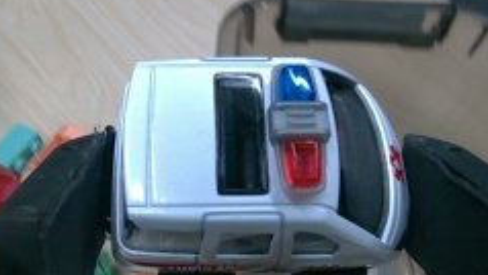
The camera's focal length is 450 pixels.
The width of the white toy police car is 6 centimeters.
